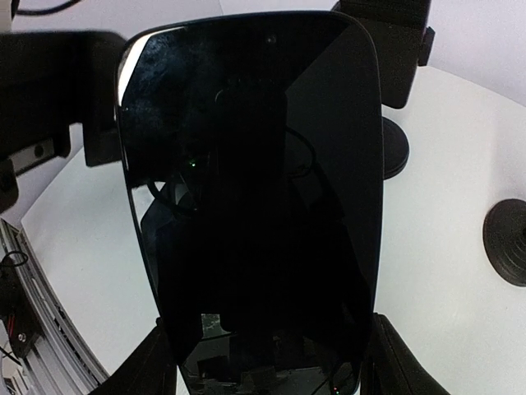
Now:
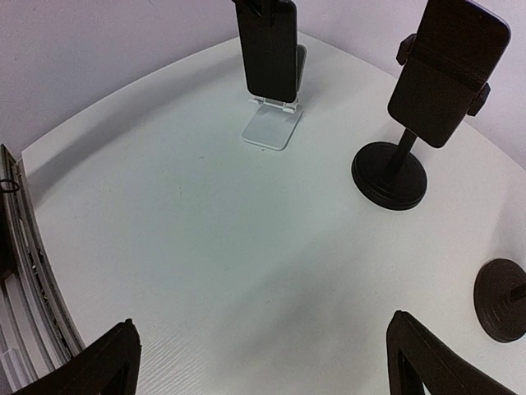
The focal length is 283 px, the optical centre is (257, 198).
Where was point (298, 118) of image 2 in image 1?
hidden
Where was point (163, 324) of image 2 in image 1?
hidden
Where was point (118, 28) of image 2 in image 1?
hidden
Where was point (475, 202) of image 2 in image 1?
[465, 148]
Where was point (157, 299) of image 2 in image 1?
hidden
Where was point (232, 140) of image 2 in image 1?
hidden
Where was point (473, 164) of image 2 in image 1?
[455, 108]
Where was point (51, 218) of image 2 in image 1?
[61, 275]
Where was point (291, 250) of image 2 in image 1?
hidden
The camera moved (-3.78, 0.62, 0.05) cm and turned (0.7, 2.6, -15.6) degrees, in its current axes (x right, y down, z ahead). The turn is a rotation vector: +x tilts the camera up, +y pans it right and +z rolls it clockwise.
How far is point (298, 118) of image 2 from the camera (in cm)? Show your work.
In image 1: hidden, so can't triangulate
Estimated depth ~ 42.9 cm
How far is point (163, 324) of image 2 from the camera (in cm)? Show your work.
In image 1: hidden, so can't triangulate
Estimated depth ~ 26.0 cm
